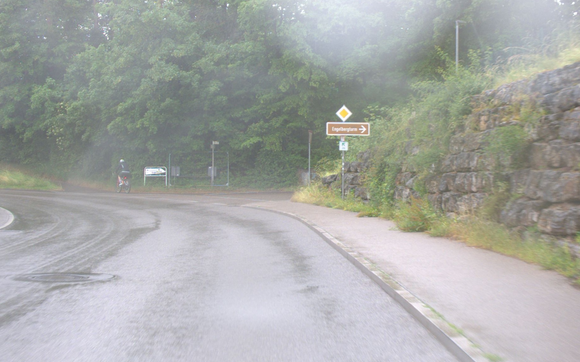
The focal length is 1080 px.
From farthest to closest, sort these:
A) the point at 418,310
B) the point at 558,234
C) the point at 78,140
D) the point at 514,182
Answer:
the point at 78,140 → the point at 514,182 → the point at 558,234 → the point at 418,310

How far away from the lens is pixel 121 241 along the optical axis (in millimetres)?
21816

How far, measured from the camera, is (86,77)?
6325cm

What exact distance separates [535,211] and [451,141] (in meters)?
8.85

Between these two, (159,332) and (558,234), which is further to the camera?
(558,234)

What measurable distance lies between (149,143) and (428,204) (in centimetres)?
3662

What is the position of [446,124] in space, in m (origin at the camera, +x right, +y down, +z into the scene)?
(3.96, -1.42, 27.21)

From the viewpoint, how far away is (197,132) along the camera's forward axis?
57429 mm

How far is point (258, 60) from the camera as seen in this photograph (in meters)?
56.4

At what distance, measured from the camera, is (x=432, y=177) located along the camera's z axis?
2681 cm

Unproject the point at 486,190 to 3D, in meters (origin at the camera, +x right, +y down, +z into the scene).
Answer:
(3.84, 0.18, 21.17)

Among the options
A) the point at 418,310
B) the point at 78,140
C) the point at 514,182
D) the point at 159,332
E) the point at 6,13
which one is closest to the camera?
the point at 159,332

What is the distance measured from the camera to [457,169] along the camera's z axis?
24636 millimetres

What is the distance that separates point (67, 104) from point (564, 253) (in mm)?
54447

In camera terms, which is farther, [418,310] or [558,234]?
[558,234]

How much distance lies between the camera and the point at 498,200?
1881cm

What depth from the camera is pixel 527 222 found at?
17.3m

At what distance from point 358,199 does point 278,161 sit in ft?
64.7

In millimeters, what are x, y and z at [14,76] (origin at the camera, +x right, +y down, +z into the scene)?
(-17508, -6605, 68684)

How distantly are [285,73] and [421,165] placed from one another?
32.8m

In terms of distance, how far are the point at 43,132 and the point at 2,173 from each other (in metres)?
5.21

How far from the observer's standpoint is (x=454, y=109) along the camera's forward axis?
26.8 metres

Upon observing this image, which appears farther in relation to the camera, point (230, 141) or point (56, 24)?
point (56, 24)
